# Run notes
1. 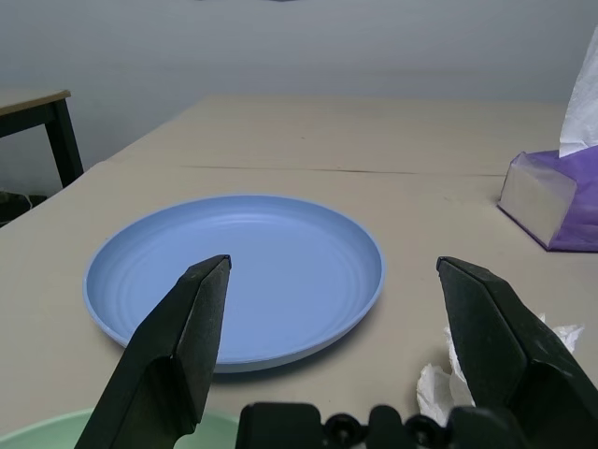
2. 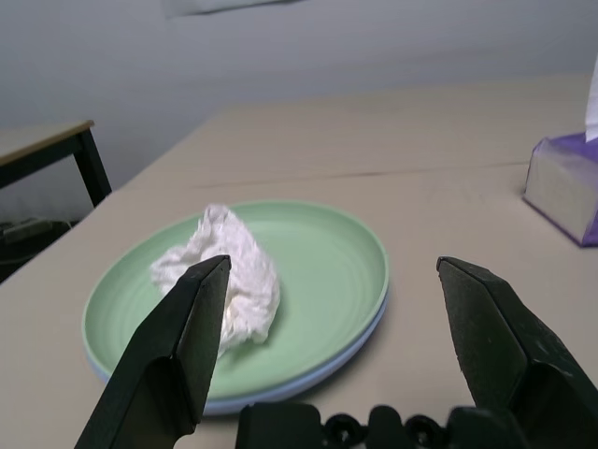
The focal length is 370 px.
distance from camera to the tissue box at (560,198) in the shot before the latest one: 11.5 inches
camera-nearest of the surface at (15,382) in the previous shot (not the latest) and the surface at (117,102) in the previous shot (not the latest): the surface at (15,382) in the previous shot (not the latest)
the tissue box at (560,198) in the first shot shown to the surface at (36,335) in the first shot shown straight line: 15.1 inches
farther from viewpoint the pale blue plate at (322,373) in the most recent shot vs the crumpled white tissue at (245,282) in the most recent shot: the crumpled white tissue
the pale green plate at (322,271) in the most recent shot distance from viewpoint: 10.0 inches
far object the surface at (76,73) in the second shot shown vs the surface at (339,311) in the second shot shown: the surface at (76,73) in the second shot shown
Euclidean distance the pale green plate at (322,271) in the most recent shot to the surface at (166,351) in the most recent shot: 7.3 inches
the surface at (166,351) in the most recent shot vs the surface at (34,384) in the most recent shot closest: the surface at (166,351) in the most recent shot
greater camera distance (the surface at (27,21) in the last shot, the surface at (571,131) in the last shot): the surface at (27,21) in the last shot
